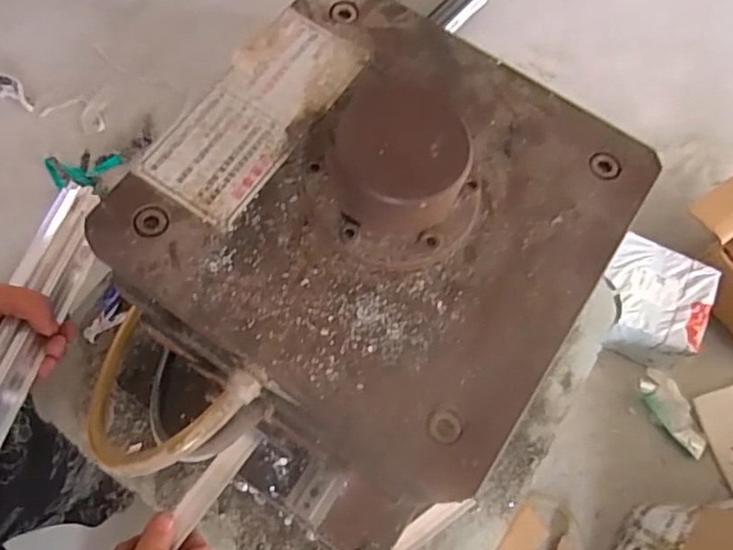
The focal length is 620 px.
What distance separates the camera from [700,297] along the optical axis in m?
1.452

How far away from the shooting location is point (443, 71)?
0.356 m

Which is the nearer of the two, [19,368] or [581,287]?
[581,287]

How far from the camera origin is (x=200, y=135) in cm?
31.9

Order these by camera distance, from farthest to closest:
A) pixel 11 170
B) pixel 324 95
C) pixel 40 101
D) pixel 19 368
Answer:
1. pixel 40 101
2. pixel 11 170
3. pixel 19 368
4. pixel 324 95

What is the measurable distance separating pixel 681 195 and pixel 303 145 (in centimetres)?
162.4

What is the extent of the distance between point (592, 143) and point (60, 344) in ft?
1.322

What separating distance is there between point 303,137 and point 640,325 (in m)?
1.263

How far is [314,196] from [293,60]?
0.091 m

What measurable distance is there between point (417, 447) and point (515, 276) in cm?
9.9

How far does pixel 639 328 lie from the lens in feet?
4.624

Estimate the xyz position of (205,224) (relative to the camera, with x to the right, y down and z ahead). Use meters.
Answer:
(-0.080, -0.025, 0.299)

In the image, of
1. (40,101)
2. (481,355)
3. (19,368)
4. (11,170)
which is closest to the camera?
(481,355)

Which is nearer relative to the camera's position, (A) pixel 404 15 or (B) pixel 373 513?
(A) pixel 404 15

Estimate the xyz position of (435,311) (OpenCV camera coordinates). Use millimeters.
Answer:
(32, 17, 300)

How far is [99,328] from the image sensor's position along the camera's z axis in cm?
53.6

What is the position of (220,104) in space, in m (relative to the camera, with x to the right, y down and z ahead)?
(-0.079, -0.091, 0.328)

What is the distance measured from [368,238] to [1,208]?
146.5 centimetres

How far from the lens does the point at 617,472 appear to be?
1463 mm

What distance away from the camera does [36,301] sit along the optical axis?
1.487 feet

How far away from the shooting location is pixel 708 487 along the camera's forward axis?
1471 mm

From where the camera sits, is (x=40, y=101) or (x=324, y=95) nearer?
(x=324, y=95)

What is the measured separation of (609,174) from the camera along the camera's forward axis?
0.346 m
